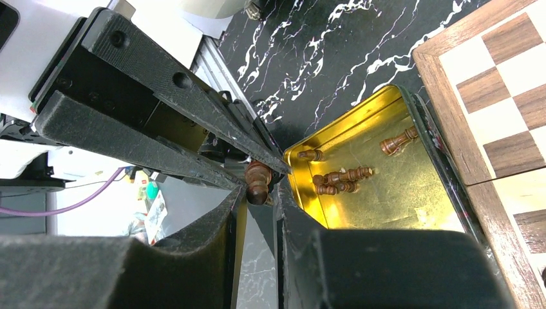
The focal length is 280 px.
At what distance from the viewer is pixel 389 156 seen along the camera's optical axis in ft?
1.032

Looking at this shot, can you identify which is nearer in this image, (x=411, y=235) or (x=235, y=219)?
(x=411, y=235)

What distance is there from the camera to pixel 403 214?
30.0 cm

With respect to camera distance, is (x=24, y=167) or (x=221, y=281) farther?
(x=24, y=167)

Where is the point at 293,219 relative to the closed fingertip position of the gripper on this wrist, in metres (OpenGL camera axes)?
(0.015, -0.003, 0.056)

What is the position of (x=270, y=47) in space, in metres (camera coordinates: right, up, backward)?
(-0.006, 0.192, -0.485)

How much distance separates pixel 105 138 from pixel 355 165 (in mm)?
279

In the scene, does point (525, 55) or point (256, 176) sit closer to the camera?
point (256, 176)

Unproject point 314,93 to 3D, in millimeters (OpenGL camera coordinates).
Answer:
(60, 92, -405)

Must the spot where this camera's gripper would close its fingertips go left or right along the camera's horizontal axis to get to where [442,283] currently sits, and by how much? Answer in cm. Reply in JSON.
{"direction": "right", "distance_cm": 2.7}

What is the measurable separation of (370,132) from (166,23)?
50.9cm

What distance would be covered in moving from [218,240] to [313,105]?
35.2cm

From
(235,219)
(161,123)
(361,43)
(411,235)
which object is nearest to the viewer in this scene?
(411,235)

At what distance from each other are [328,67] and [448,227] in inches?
9.69

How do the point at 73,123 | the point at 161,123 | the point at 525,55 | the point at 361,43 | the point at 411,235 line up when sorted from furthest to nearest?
1. the point at 361,43
2. the point at 525,55
3. the point at 161,123
4. the point at 73,123
5. the point at 411,235

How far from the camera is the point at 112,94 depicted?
0.146 metres

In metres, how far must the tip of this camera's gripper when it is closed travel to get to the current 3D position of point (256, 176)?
0.009

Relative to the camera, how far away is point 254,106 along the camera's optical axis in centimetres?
51.1

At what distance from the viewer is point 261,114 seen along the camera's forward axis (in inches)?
19.39

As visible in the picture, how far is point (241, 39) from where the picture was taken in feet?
1.810

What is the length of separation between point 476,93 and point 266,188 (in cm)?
21.1

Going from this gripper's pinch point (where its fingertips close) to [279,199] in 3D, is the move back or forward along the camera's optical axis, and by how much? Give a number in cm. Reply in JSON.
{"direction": "back", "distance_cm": 3.3}

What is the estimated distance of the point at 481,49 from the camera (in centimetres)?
23.6

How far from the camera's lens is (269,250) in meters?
0.462

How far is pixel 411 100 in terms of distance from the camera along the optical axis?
0.835 feet

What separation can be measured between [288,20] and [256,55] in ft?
0.293

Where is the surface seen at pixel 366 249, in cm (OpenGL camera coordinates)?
(1.1, -1.1, -3.3)
